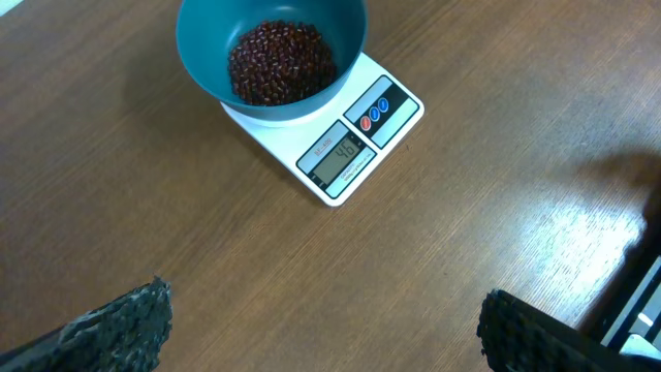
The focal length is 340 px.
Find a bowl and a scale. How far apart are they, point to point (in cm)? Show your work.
Bowl: at (201, 41), depth ≈ 32.0 cm
Scale: at (398, 114), depth ≈ 36.2 cm
Offset in the image plane ≈ 20.6 cm
Depth offset = 36.2 - 32.0 = 4.2 cm
Straight-line distance = √(offset in the image plane² + depth offset²) = √(20.6² + 4.2²) = 21.0 cm
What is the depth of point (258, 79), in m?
0.34
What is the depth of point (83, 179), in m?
0.37
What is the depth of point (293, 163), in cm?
34.5
